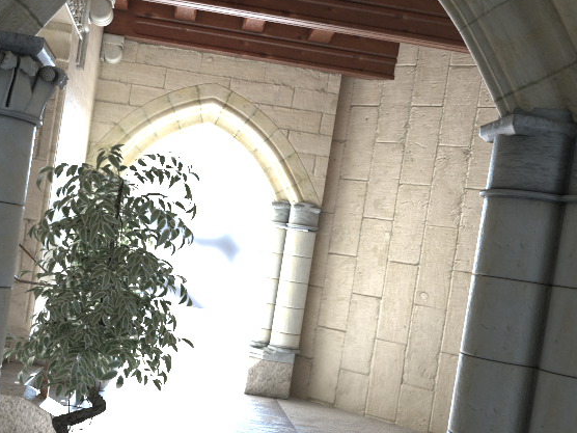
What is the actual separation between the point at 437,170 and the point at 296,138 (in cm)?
128

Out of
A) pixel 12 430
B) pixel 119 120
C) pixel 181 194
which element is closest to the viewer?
pixel 12 430

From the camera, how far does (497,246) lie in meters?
2.64

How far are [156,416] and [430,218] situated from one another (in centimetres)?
293

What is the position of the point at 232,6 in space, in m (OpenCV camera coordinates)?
(-0.40, -1.48, 6.59)

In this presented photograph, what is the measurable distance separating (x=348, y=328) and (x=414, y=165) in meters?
1.54

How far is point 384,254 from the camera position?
8.08 metres

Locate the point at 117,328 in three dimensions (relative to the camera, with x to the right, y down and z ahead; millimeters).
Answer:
(-671, 440, 3559)

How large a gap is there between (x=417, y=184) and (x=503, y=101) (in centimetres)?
531

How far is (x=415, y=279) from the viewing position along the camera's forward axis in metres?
7.86

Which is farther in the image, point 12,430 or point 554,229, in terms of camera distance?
point 12,430

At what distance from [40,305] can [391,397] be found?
3.17 meters

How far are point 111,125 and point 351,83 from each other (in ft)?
7.23

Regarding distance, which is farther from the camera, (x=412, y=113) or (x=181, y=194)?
(x=181, y=194)

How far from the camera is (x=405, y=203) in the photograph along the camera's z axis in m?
8.02

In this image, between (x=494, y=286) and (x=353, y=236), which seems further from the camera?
(x=353, y=236)

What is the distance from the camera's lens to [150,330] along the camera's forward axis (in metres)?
3.73

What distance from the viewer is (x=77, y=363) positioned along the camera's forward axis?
11.4ft

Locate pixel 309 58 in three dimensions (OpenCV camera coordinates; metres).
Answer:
(0.18, -1.37, 8.17)

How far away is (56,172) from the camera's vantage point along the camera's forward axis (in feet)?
12.1

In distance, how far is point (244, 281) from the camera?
10.0m

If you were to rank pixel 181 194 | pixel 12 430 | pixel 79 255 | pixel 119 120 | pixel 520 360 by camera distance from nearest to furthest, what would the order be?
pixel 520 360 < pixel 79 255 < pixel 12 430 < pixel 119 120 < pixel 181 194

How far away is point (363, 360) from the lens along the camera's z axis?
8.06 metres
